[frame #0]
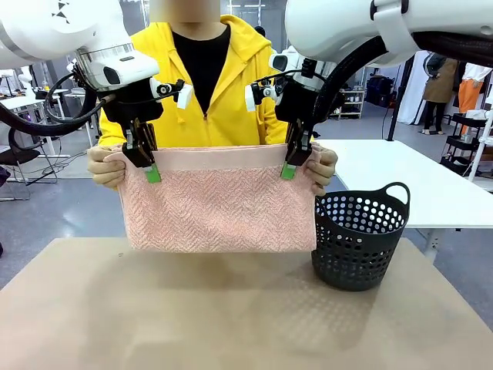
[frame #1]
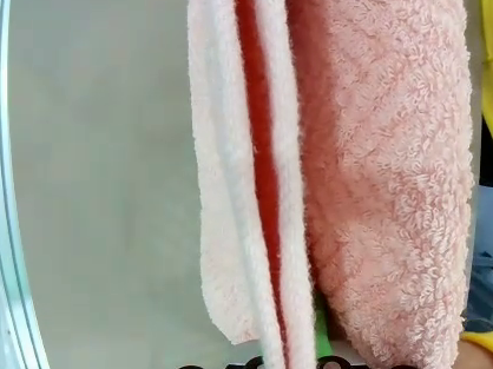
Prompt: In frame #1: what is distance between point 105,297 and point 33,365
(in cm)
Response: ~32.0 cm

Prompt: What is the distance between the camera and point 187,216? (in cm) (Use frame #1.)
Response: ~49.8 cm

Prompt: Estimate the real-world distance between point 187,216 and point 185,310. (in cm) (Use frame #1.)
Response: ~12.1 cm

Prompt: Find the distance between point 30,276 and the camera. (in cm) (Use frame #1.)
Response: ~49.5 cm

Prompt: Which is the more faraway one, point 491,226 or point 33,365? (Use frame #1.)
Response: point 491,226

